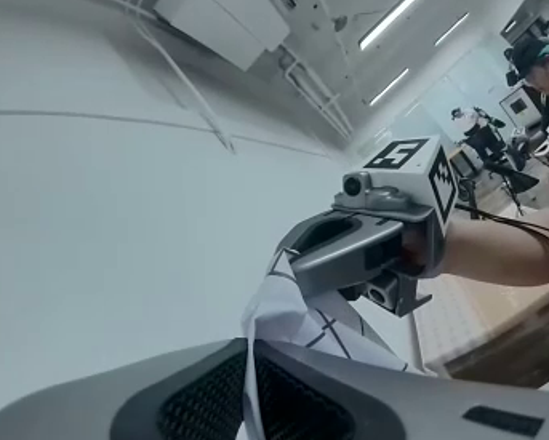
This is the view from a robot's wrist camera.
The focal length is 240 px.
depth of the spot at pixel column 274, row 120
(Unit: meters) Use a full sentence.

The z-distance from the camera to the spot at pixel column 274, row 120 is 2.040 meters.

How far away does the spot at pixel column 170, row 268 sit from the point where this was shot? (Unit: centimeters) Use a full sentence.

Looking through the camera, the spot at pixel column 170, row 268 is about 43.9 centimeters away.

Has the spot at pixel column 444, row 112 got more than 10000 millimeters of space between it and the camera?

nope

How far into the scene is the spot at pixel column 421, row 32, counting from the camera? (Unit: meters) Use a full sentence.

The spot at pixel column 421, row 32 appears at a camera distance of 4.248 meters.

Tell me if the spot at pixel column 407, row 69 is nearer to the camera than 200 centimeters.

nope

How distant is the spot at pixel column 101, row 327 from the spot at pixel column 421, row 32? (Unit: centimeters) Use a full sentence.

As the crow flies, the spot at pixel column 421, row 32 to the spot at pixel column 101, row 327 is 689.4 centimeters.

